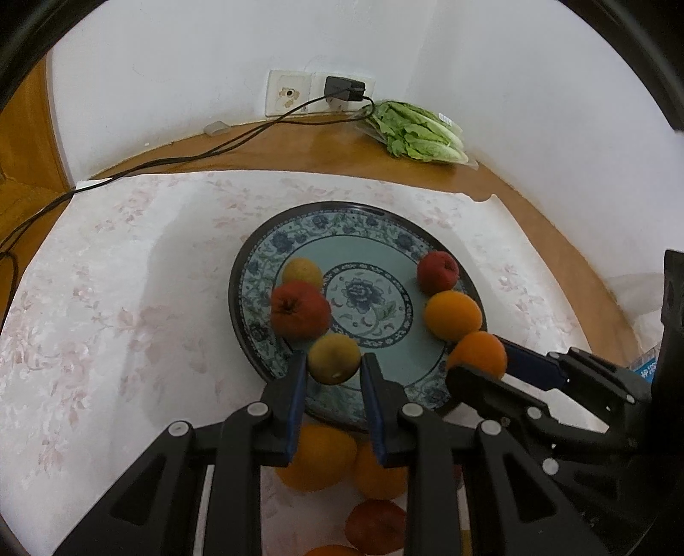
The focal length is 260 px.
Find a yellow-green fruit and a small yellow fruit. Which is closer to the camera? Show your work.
Yellow-green fruit: pixel (334, 358), depth ≈ 11.0 cm
Small yellow fruit: pixel (302, 272), depth ≈ 15.0 cm
Compare the depths: 11.0 < 15.0
Closer: yellow-green fruit
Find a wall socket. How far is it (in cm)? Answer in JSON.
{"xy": [295, 92], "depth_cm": 35.6}
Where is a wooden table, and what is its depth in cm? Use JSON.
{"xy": [505, 188], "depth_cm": 44.4}
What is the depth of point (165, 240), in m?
0.17
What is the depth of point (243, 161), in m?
0.27
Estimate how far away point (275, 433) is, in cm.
7.1
